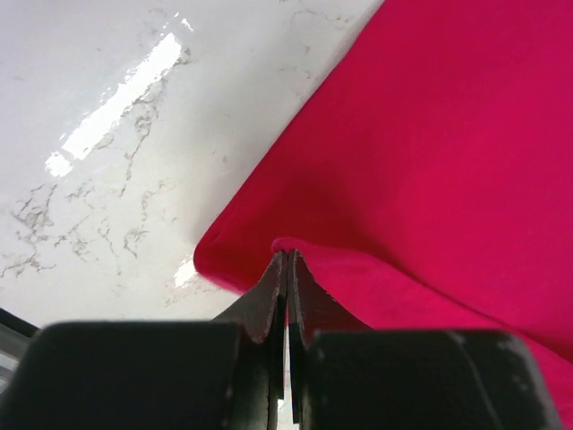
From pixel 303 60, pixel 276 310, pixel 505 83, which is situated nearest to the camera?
pixel 276 310

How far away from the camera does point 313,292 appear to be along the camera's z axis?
0.098 metres

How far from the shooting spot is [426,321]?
29.4 cm

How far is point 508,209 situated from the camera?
0.270 metres

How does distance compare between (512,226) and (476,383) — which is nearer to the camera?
(476,383)

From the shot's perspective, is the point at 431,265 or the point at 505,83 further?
the point at 431,265

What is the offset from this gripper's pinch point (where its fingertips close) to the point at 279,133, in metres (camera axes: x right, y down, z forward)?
(-0.005, -0.068, 0.060)

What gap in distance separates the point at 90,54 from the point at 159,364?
19.1 cm

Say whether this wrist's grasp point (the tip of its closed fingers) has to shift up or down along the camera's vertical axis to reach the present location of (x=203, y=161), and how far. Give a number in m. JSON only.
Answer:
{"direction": "up", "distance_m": 0.051}

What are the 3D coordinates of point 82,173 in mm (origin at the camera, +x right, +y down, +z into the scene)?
(-117, -24, 195)

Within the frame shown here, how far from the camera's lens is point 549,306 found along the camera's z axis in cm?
32.7

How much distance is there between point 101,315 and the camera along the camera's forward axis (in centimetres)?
23.7

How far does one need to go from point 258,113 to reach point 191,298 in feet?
0.443

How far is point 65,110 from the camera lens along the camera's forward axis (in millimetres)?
181

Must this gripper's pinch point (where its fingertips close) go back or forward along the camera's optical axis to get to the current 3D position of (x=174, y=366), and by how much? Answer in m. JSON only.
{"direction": "back", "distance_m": 0.118}

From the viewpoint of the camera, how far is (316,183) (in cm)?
22.7

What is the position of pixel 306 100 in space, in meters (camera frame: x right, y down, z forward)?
(0.009, -0.067, 0.204)

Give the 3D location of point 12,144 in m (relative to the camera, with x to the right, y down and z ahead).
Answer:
(-0.146, -0.038, 0.182)

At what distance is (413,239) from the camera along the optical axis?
0.262m

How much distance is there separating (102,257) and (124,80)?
0.357 ft

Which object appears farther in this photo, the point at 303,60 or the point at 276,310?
the point at 303,60

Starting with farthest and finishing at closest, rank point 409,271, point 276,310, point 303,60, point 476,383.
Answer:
point 409,271 > point 303,60 > point 276,310 > point 476,383

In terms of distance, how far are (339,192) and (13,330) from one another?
0.233 m

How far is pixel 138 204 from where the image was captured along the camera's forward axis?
21.0 centimetres

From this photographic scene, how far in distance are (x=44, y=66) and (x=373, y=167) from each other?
190mm

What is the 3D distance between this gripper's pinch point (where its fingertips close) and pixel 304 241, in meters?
0.095

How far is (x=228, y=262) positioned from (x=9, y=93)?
0.488 feet
